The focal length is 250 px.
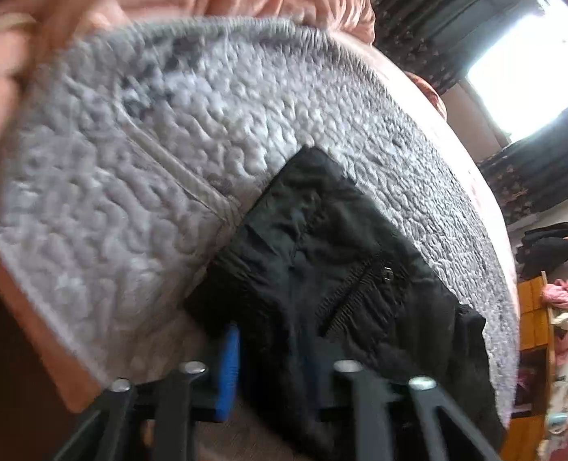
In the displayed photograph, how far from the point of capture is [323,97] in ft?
1.080

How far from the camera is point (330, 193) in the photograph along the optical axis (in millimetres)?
179

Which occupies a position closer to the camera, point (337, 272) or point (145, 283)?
point (145, 283)

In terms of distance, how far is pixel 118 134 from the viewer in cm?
16.6

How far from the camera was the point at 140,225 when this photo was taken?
15.5 centimetres

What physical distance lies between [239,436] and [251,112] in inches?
11.28

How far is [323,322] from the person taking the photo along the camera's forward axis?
15.4 cm

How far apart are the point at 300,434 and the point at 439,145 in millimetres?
859

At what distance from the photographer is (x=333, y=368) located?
7.6cm

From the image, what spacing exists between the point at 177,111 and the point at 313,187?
0.472 feet

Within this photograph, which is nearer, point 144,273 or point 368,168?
point 144,273

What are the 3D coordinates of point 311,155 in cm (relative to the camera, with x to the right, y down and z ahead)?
(2.1, -5.6, 18.1)

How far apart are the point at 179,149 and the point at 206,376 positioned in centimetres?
17.9

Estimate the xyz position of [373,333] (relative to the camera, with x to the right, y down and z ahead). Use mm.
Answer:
(68, 75, 166)

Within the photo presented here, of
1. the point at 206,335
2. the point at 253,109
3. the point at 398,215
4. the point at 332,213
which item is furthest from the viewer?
the point at 398,215

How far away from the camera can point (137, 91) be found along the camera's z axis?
178 mm

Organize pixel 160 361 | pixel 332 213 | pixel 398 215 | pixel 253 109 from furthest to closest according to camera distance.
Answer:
pixel 398 215, pixel 253 109, pixel 332 213, pixel 160 361

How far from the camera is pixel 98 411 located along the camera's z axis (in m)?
0.042

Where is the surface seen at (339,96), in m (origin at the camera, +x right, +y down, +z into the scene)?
(0.095, -0.225, 0.365)

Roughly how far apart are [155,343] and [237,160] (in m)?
0.158

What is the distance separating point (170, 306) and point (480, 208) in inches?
40.67

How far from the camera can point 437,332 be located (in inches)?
7.81

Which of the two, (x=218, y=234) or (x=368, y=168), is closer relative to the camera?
(x=218, y=234)
